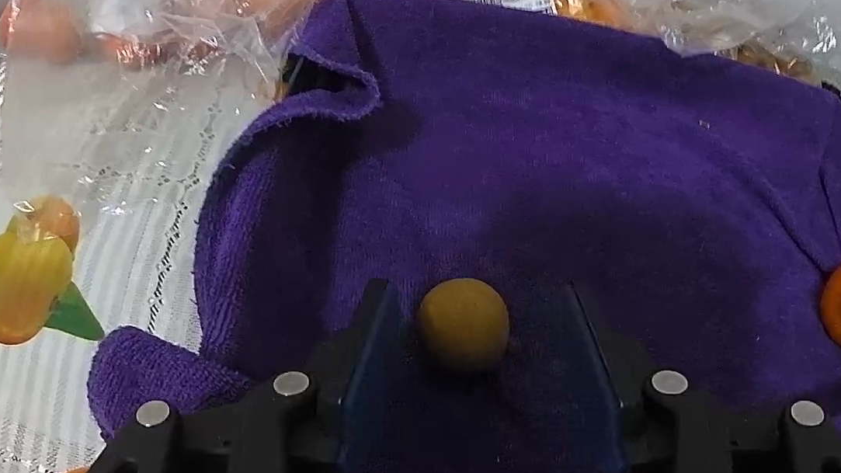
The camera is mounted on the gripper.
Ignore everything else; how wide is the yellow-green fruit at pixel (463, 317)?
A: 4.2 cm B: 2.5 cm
B: 2.5 cm
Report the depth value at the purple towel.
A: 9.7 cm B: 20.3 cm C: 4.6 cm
B: 20.3 cm
